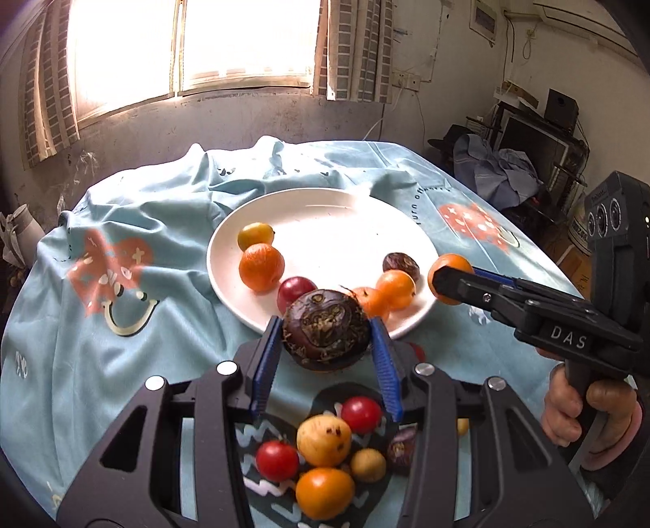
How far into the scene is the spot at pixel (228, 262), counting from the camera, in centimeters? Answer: about 25.5 centimeters
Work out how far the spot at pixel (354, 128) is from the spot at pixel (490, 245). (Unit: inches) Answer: about 37.2 inches
